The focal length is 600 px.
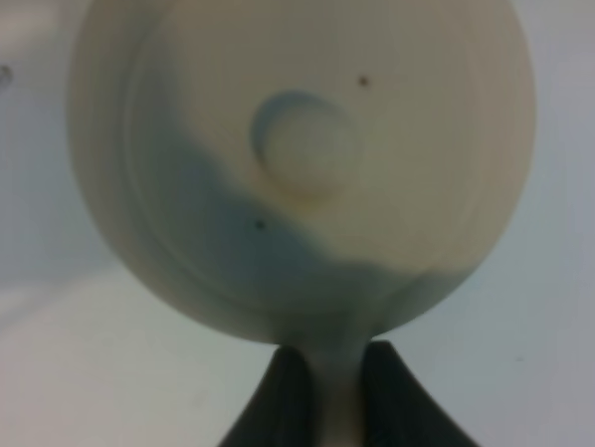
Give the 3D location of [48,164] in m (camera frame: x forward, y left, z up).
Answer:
(0.169, 0.070, 0.016)

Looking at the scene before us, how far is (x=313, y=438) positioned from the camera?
0.349 feet

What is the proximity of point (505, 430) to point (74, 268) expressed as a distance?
23.5cm

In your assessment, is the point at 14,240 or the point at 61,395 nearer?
the point at 14,240

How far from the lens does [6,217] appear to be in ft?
0.556

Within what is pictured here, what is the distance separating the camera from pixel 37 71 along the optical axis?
6.04 inches

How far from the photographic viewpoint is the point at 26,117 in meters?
0.158

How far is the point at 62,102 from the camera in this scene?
0.162 metres

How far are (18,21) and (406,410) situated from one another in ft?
0.408

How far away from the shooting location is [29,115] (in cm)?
15.8

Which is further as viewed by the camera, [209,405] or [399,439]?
[209,405]

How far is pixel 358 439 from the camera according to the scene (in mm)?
107

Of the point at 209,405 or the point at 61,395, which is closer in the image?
the point at 61,395

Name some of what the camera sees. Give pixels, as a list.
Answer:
- brown teapot (304, 143)

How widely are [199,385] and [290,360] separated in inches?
7.66

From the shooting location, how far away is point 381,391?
0.314 feet

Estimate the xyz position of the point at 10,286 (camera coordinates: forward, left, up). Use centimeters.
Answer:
(18.4, 8.7, -1.9)
